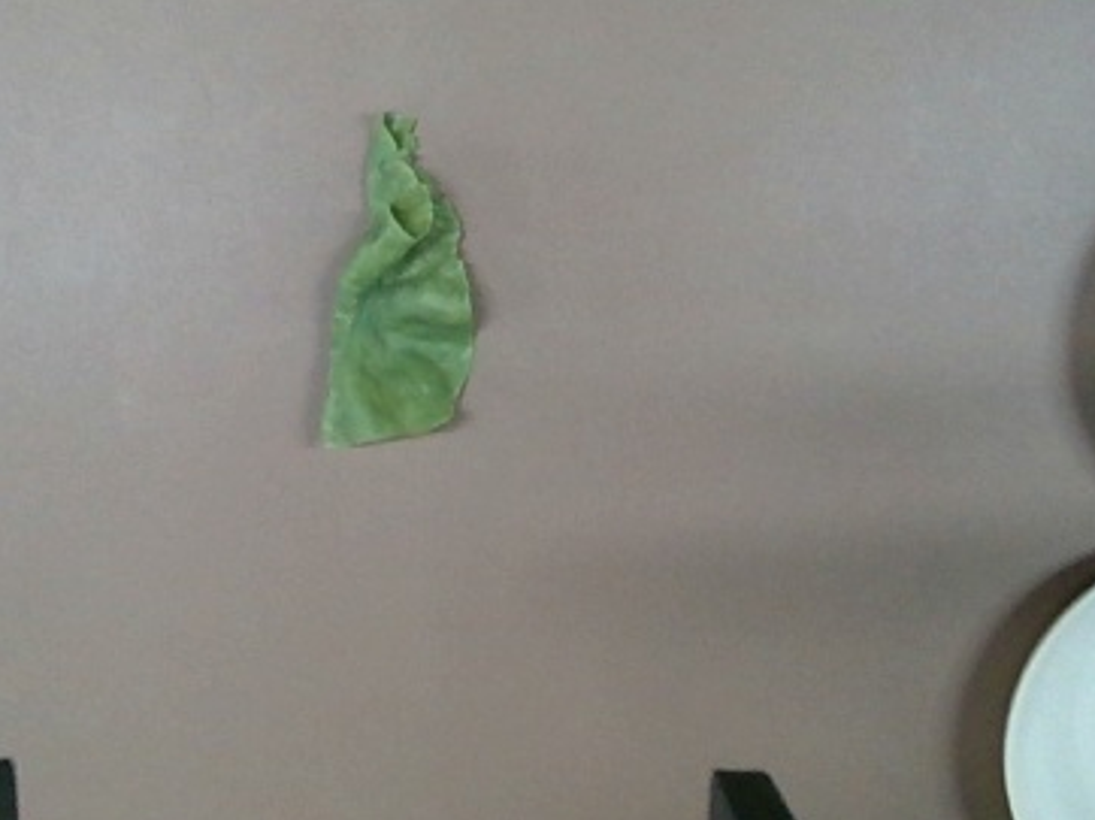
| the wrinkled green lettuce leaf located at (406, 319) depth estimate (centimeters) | 53 |
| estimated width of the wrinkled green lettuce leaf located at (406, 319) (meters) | 0.06 |
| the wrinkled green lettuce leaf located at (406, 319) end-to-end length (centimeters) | 12 |
